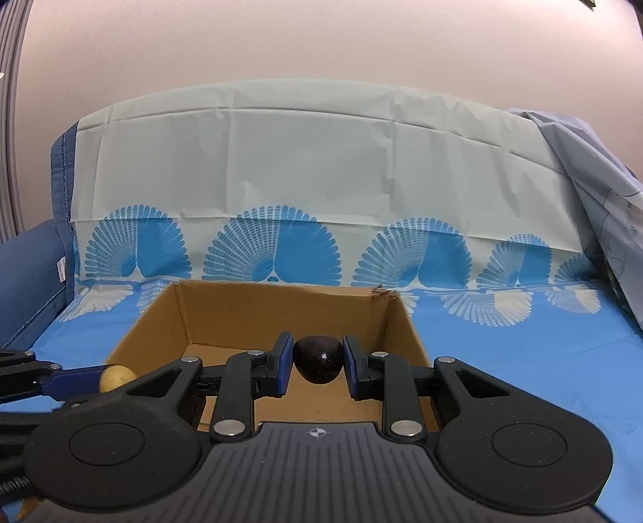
range to the blue cloth at 523,362 (mm) ... 395
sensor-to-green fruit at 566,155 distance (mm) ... Can't see any green fruit.
pixel 543,192 camera distance (mm) ... 596
distance from camera to pixel 107,279 (mm) ... 556
the dark purple fruit z distance from camera (mm) ... 123
